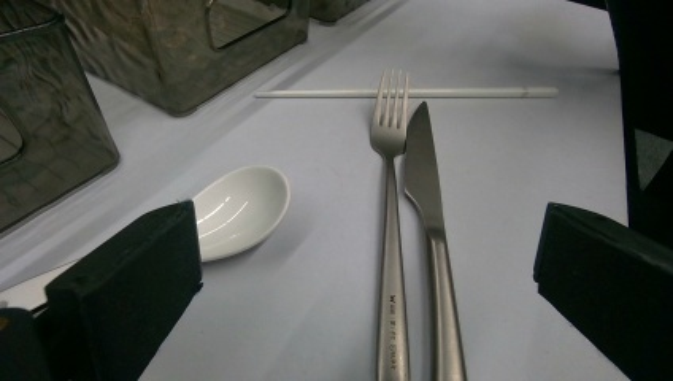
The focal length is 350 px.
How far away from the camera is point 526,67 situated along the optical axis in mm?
317

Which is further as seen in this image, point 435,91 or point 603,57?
point 603,57

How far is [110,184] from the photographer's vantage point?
0.588 ft

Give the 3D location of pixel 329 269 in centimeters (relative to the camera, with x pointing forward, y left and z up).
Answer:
(16.1, 0.3, -3.7)

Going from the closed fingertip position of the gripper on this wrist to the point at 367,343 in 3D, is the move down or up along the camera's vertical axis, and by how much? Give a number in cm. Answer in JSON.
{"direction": "down", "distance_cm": 5.5}

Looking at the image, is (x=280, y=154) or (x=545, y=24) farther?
(x=545, y=24)

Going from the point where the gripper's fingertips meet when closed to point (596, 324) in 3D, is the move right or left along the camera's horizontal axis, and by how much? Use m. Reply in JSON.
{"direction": "right", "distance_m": 0.043}

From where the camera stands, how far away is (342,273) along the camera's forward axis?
0.526ft

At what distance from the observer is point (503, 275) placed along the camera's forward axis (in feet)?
0.554

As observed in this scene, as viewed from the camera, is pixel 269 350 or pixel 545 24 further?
pixel 545 24

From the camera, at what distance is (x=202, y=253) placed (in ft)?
0.507

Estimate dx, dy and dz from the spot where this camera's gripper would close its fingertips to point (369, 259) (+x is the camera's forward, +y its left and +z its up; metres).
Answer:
(0.053, -0.006, -0.026)

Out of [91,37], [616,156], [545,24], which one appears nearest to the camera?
[91,37]

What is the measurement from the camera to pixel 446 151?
226mm

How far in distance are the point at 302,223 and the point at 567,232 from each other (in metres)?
0.124

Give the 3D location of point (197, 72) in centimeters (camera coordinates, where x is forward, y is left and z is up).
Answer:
(21.1, 8.6, 7.3)

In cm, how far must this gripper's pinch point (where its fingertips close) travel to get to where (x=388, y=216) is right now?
7.0

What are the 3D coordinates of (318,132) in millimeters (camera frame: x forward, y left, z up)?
(225, 12, 38)

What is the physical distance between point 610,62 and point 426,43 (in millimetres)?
189

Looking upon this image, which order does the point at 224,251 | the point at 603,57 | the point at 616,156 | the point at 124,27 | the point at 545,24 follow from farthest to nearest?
the point at 545,24, the point at 603,57, the point at 616,156, the point at 124,27, the point at 224,251

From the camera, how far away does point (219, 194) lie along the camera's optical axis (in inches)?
6.96

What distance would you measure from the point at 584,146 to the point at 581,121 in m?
0.033

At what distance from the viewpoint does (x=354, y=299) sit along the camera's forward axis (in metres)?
0.153

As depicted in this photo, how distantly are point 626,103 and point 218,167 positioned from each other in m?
0.355

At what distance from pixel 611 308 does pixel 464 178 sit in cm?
15.0

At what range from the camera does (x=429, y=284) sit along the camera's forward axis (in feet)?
0.518

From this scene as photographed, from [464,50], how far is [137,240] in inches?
13.38
